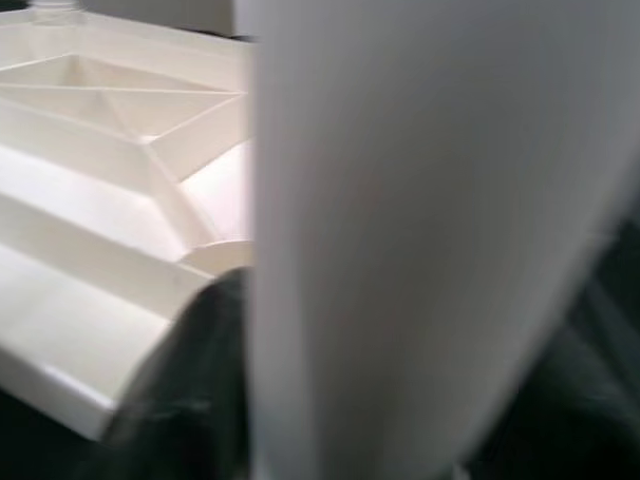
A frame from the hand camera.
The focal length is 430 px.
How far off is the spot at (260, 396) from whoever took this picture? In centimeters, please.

6.5

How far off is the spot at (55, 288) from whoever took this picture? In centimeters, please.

17.8

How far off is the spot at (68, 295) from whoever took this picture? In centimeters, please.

17.5

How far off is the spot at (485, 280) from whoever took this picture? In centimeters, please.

6.1

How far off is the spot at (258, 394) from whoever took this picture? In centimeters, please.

6.5

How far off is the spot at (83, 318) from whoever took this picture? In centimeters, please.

16.6

